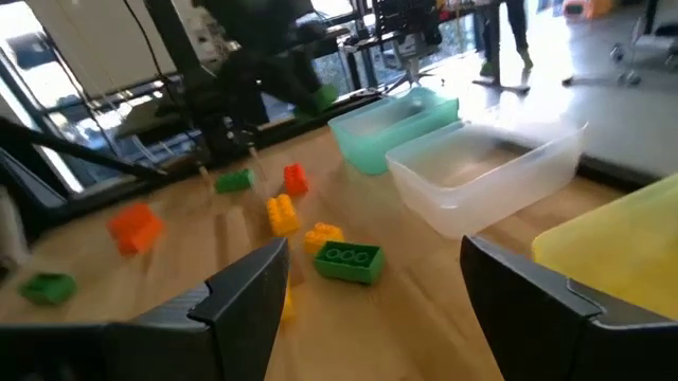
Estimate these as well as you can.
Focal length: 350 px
Is the gripper's horizontal pixel coordinate smaller or larger than the orange-red block at (295, 175)'s, when x is measured from the left edge of the camera image?
Options: larger | smaller
-> larger
Suppose the green brick at (350, 262) and the orange-red block at (295, 175) were shifted, keeping their distances from the camera, so it looked straight through both. Which would be in front, the green brick at (350, 262) or the orange-red block at (295, 175)?
Options: the orange-red block | the green brick
-> the green brick
